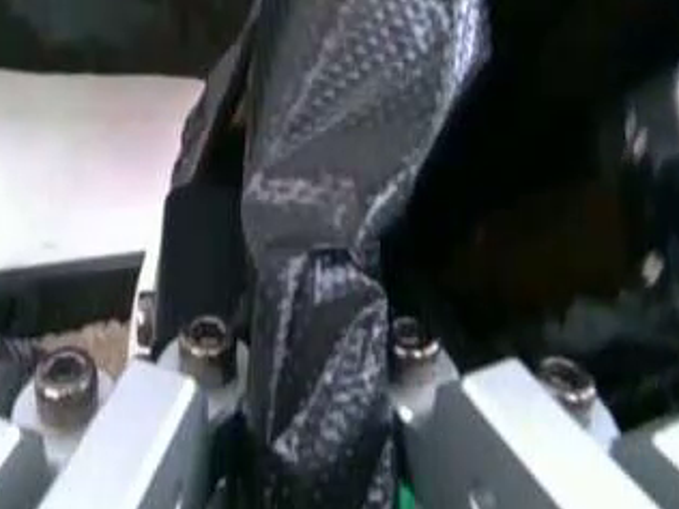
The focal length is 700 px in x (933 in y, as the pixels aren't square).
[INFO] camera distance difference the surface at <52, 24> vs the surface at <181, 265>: 8.5 inches.
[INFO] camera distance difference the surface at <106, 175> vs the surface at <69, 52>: 5.7 inches.
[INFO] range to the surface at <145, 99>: 18.5 inches.
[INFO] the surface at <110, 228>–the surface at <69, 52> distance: 7.5 inches.
